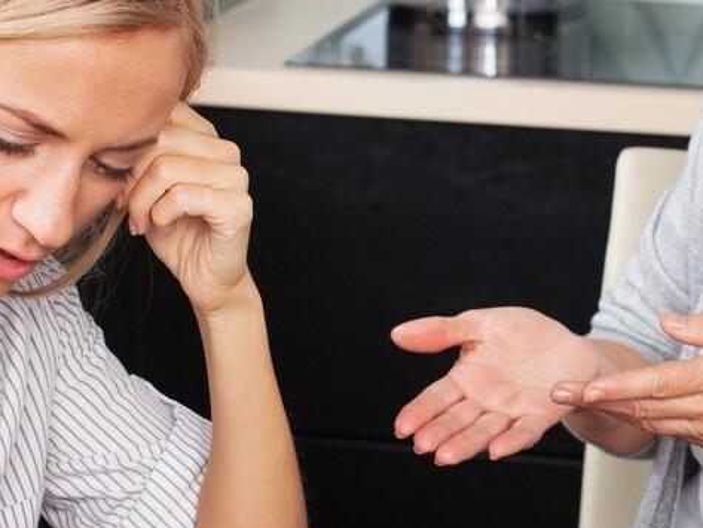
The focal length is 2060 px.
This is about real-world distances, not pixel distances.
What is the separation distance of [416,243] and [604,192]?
222 mm

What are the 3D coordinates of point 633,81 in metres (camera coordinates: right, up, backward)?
(0.30, 0.20, -2.21)

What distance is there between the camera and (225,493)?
1337 mm

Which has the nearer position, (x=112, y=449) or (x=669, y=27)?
(x=112, y=449)

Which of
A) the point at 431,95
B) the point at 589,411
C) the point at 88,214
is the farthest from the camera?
the point at 431,95

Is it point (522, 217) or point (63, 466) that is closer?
point (63, 466)

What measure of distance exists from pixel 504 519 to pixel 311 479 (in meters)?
0.23

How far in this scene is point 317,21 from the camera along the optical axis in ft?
8.41

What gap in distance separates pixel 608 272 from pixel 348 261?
2.10ft

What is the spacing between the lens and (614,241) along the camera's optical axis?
175 cm

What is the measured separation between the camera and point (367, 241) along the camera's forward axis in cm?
233

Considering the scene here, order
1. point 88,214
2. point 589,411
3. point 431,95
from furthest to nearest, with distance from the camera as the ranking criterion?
point 431,95, point 589,411, point 88,214

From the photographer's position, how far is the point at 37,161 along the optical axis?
1.15 m

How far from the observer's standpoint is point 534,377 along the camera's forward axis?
57.2 inches

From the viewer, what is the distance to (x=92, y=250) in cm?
134

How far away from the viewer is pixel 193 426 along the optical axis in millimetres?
1416

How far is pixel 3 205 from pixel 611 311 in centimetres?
65

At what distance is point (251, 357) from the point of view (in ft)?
4.46

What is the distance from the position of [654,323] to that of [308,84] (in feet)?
2.39

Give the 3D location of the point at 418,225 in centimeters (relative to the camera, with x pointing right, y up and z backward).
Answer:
(7, 4, -231)

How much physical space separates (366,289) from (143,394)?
96 centimetres

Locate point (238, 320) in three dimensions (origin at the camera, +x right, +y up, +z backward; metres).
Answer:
(-0.07, -0.04, -1.36)

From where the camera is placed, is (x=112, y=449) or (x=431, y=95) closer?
(x=112, y=449)
